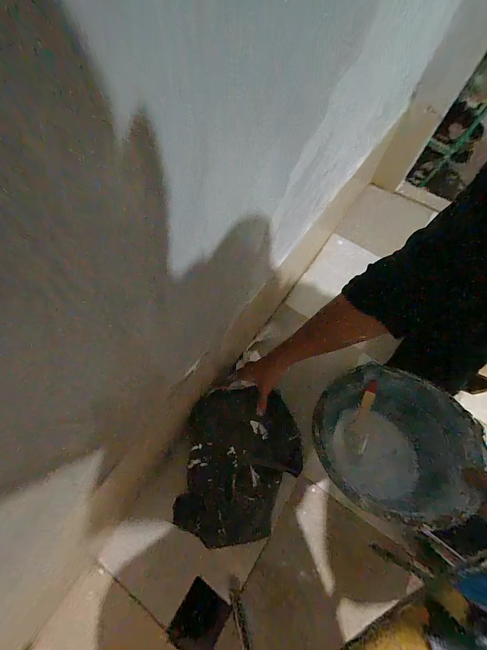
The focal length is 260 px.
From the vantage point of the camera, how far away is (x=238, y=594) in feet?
1.82

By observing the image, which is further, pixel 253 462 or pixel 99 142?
pixel 253 462

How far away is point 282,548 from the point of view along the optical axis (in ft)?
2.14

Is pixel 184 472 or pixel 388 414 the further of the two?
pixel 184 472

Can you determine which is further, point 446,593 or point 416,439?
point 416,439

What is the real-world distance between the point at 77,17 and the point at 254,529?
2.521ft

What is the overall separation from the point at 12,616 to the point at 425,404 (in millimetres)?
906

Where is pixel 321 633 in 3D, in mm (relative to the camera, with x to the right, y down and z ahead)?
(156, 616, 527)

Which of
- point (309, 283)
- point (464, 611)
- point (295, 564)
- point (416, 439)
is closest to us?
point (464, 611)

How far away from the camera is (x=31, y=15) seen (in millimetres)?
235

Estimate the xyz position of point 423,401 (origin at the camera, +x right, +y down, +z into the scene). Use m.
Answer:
(0.338, 0.142, 0.495)

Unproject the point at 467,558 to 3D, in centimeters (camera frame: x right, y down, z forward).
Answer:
(27.2, 28.3, 32.1)

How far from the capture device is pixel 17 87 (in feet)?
0.95

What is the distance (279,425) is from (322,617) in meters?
0.40

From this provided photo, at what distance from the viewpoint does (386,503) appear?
1.592ft

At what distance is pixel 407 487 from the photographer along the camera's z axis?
0.48 meters

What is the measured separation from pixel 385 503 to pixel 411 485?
57 mm

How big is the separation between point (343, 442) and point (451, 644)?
0.962 feet

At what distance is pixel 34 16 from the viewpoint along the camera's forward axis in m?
0.23

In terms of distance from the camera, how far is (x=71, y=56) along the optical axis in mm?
255

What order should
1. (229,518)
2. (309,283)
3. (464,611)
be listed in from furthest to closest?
(309,283)
(229,518)
(464,611)

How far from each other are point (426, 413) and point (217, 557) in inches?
21.80

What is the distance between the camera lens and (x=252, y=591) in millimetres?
567
